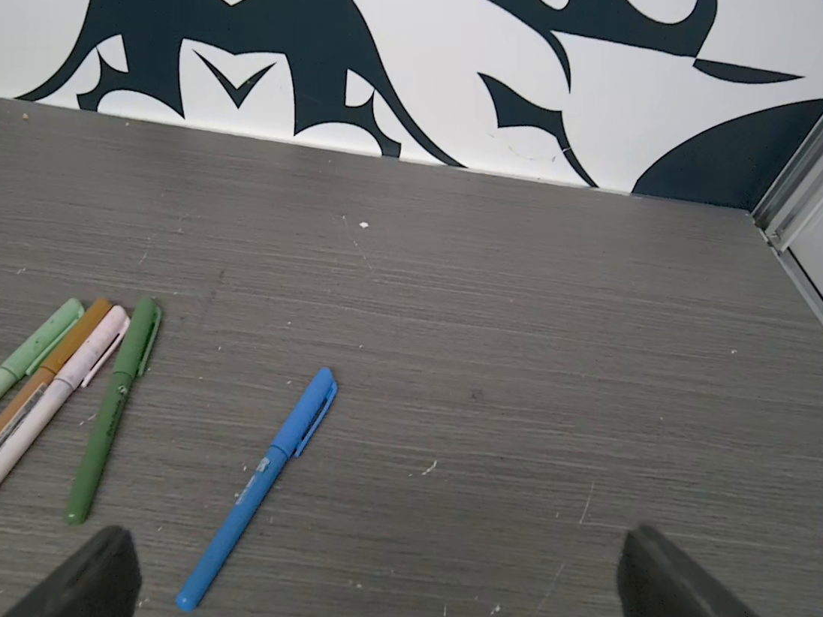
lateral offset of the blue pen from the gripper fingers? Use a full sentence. Measured sideways from the fingers, the position of the blue pen is 6.4 cm to the left.
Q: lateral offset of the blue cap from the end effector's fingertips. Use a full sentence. Centering the tool tip on the blue cap calls for a sideways translation of 3.8 cm to the left.
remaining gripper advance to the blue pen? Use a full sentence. Looking down the gripper's axis, the fingertips are behind the blue pen by 13.3 cm.
